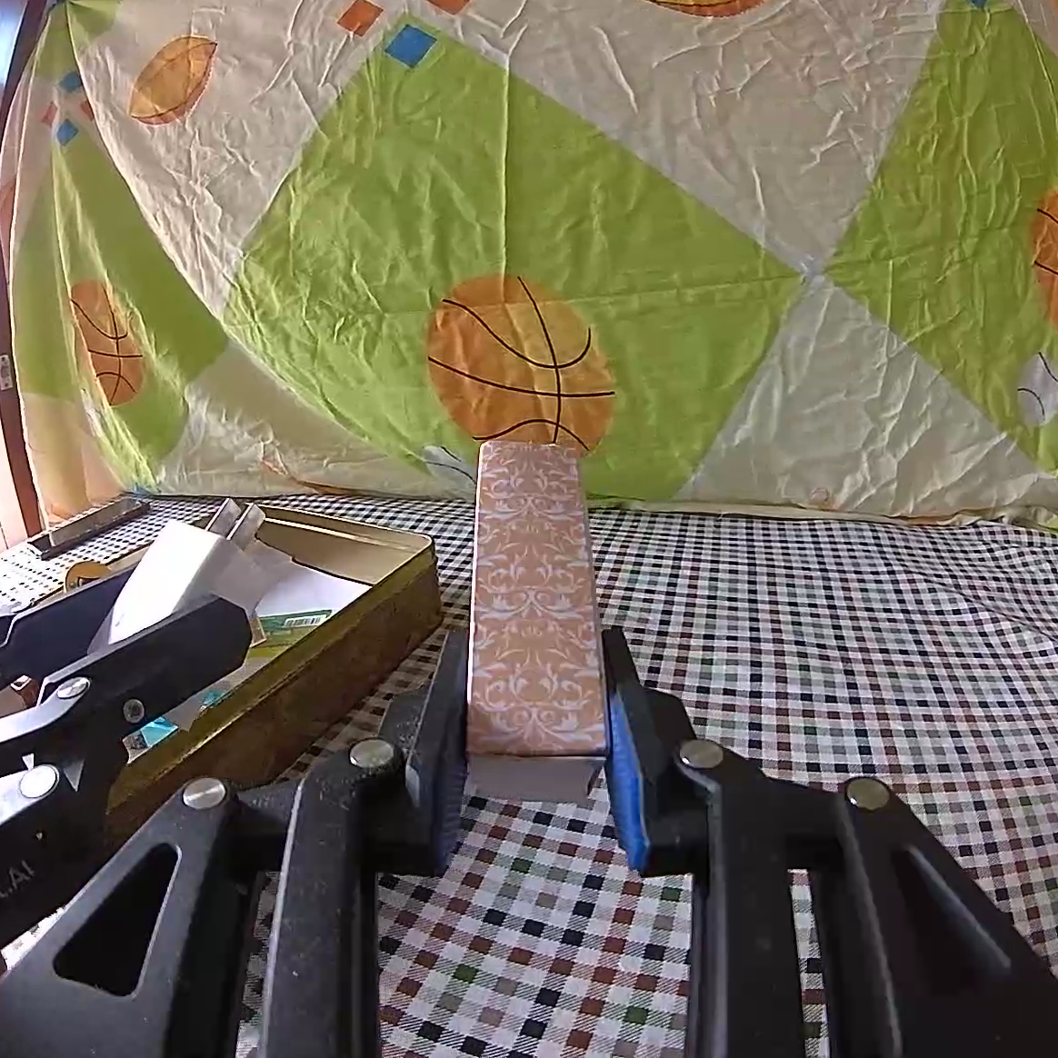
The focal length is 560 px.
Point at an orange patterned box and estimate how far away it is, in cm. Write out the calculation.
Position in the image: (535, 595)
Edge pixels: (470, 621), (599, 621)
Size in the image = 599 − 470 = 129 px
Physical size ≈ 2.4 cm
Depth = focal length × physical size ÷ size in the image = 560 × 2.4 ÷ 129 = 10.4 cm
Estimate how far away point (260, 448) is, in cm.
53.6
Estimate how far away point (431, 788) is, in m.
0.072
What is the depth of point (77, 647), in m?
0.110
